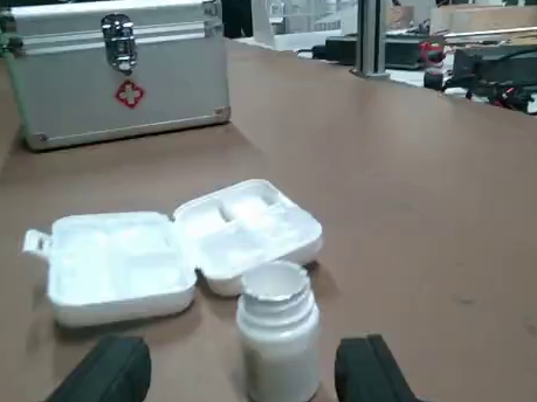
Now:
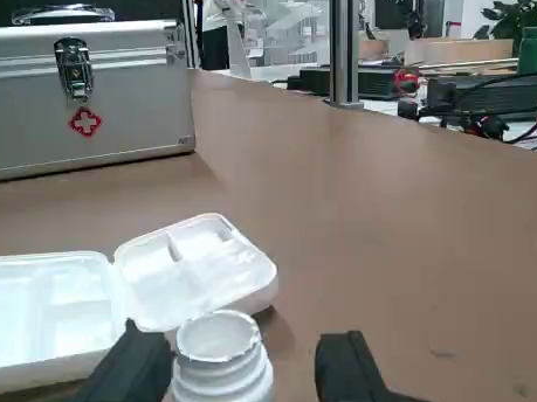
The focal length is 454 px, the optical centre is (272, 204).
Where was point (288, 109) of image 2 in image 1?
[315, 79]
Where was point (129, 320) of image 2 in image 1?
[197, 269]
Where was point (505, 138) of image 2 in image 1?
[530, 109]
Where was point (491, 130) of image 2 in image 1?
[517, 101]
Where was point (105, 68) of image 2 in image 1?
[148, 42]
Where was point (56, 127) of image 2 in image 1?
[103, 99]
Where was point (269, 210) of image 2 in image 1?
[305, 177]
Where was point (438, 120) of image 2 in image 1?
[464, 91]
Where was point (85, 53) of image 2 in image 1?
[130, 28]
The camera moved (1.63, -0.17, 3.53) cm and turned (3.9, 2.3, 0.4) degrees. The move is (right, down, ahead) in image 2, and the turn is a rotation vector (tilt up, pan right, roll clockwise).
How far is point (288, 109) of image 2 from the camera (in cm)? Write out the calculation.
Match in image 1: (315, 79)
Lens distortion: small
Without the rotation = (315, 79) rotated by (-3.9, -2.3, -0.4) degrees = (295, 112)
Parallax in x = 295 - 288 = 7 px, too small to triangulate
Estimated depth ≈ 84.4 cm
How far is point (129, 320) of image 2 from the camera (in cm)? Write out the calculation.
Match in image 1: (197, 269)
Lens distortion: small
Without the rotation = (197, 269) rotated by (-3.9, -2.3, -0.4) degrees = (178, 302)
Parallax in x = 178 - 129 = 49 px
Pixels from centre = 178 - 272 = -94 px
Depth = (focal length × move right - pixels from centre × move ahead) / parallax = (454 × 1.63 - (-94) × 3.53) / 49 = (740.02 - (-331.82)) / 49 = 1071.84 / 49 = 21.9 cm
